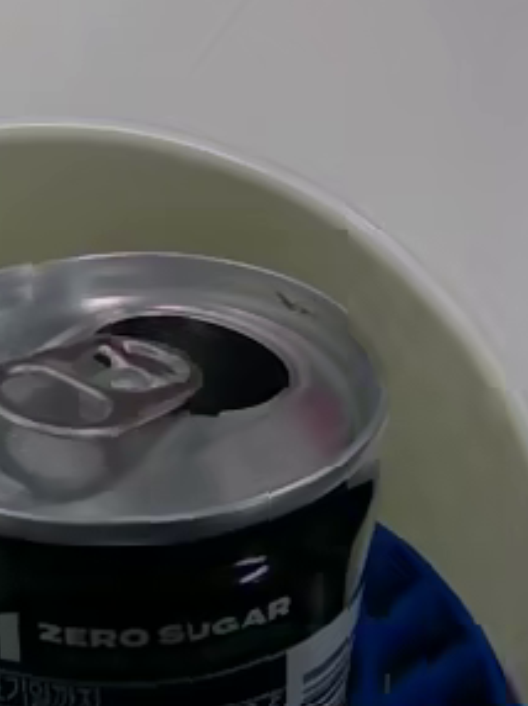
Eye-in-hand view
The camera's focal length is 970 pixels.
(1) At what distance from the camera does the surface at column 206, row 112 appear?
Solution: 18.9 in
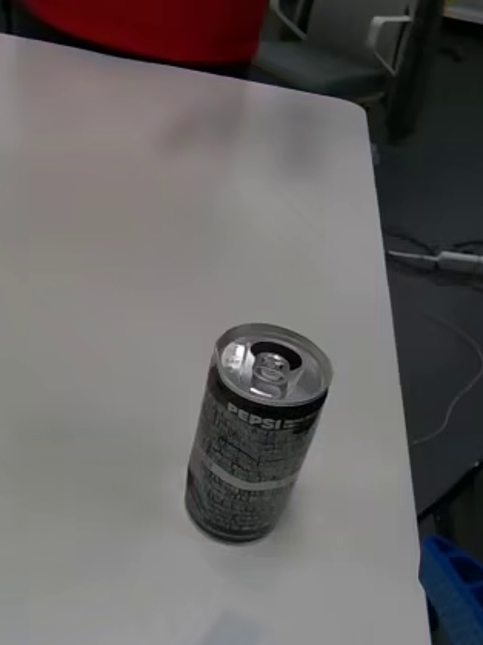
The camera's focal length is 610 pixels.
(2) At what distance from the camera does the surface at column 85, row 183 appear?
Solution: 23.3 in
